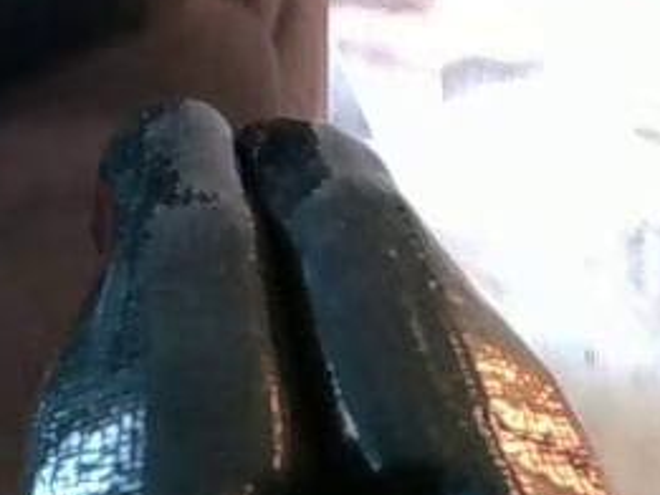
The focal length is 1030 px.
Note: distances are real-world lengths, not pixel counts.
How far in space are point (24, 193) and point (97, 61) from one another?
4.26 inches

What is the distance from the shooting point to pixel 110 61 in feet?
1.65

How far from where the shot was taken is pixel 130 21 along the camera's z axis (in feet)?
1.70

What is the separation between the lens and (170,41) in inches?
20.53

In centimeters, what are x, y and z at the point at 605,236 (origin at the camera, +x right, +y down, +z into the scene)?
(29.1, -1.6, 117.9)

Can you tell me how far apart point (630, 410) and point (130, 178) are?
0.98 metres

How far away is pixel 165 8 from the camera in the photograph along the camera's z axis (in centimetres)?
53.7

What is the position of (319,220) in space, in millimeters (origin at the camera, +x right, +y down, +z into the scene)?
(-1, -2, 73)

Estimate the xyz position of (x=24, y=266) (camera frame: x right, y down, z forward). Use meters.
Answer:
(-0.119, 0.008, 0.384)

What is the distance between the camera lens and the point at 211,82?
1.666 ft

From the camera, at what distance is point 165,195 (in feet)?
0.23

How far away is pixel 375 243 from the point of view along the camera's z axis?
70mm

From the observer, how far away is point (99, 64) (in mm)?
502

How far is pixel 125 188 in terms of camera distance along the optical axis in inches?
2.83

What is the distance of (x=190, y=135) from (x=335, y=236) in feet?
0.05
